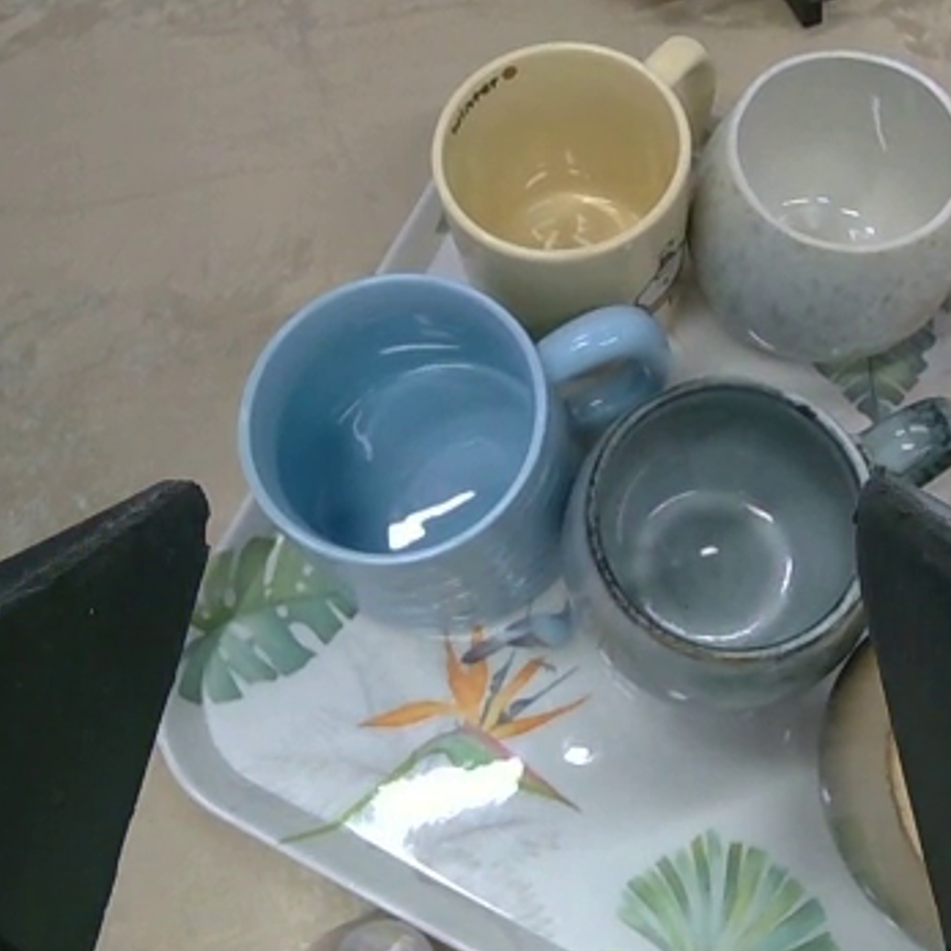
1. If a robot that mixes up left and right were told to grab the one on the left in this view, which of the light blue cup at pixel (412, 428) or the grey-blue cup at pixel (711, 538) would it grab?
The grey-blue cup
2. Trimming the image from the bottom edge upward, which of the grey-blue cup at pixel (711, 538) or the yellow cup at pixel (563, 146) stays visible longer?
The yellow cup
3. In a top-to-bottom list of what's in the photo, would the light blue cup at pixel (412, 428) be placed ahead of the yellow cup at pixel (563, 146)?
No
4. Would a person facing the camera see the light blue cup at pixel (412, 428) to the right of the grey-blue cup at pixel (711, 538)?
Yes
